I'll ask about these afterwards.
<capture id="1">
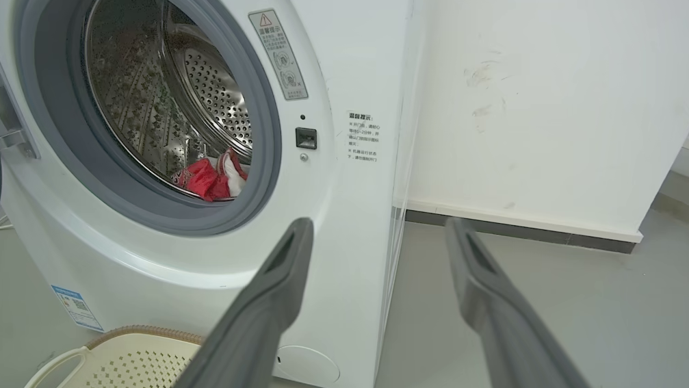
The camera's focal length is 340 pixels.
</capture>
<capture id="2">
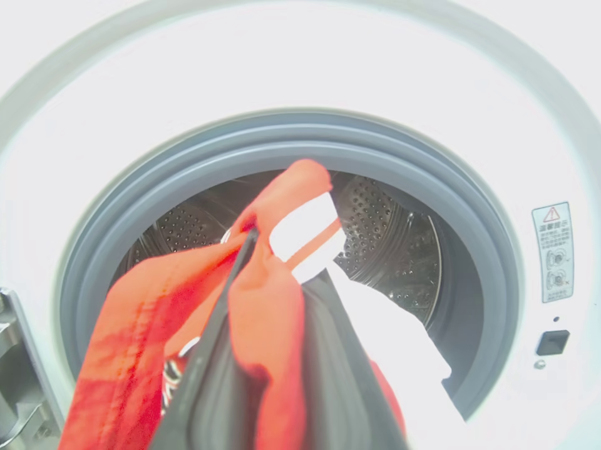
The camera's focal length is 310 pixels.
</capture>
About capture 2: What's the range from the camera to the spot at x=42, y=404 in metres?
Estimated at 0.226m.
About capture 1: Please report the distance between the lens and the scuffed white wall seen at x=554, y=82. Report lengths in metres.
The camera is 0.772m from the scuffed white wall seen at x=554, y=82.
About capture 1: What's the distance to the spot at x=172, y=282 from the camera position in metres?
Approximately 0.528m.
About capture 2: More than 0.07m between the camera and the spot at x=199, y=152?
yes
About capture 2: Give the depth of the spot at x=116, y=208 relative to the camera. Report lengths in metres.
0.182m.
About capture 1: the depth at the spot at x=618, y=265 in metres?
I'd estimate 0.875m.
